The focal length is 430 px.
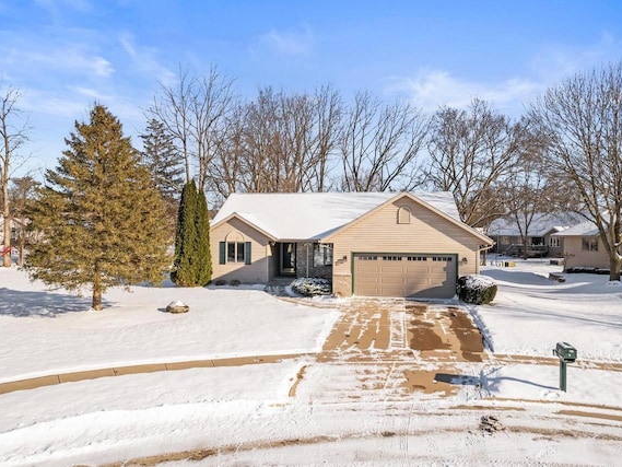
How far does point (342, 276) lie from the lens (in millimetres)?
18807

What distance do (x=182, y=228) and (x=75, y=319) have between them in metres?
8.27

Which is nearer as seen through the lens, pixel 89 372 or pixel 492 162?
pixel 89 372

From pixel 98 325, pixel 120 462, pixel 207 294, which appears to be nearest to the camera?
pixel 120 462

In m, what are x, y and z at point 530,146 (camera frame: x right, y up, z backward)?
(14.87, 5.91, -29.11)

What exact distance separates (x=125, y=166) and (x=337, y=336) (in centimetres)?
934

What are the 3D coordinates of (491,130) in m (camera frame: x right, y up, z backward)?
(13.99, 7.96, -33.38)

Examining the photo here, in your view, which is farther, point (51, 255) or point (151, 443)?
point (51, 255)

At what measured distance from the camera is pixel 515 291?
2105cm

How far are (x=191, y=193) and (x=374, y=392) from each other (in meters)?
17.0

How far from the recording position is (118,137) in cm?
1522

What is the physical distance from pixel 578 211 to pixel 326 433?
2630 centimetres

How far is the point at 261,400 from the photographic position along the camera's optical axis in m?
7.91

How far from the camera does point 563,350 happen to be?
27.0ft

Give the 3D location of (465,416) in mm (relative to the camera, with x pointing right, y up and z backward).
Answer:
(2605, -3084, -7275)

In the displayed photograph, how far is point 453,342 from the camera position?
38.6 feet

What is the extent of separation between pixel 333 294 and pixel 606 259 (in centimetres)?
2304

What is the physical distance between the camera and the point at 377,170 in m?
38.9

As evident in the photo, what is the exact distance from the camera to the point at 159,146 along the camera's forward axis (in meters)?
40.4

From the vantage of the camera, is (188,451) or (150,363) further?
(150,363)

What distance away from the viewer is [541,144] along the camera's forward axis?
83.1 ft

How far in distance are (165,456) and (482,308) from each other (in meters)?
12.7

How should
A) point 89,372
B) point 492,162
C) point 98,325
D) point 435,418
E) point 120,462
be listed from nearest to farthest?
point 120,462, point 435,418, point 89,372, point 98,325, point 492,162
